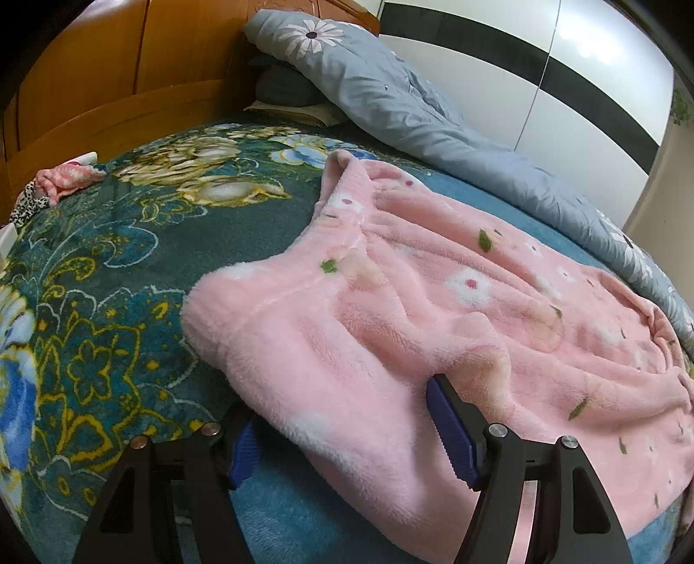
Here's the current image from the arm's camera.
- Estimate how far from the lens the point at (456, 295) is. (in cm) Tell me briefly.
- About 16.1 cm from the camera.
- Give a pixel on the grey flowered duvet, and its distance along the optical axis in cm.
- (390, 95), 40.5 cm
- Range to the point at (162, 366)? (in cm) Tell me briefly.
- Around 10.6 cm.
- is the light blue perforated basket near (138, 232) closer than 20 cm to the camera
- There isn't a light blue perforated basket in this view.
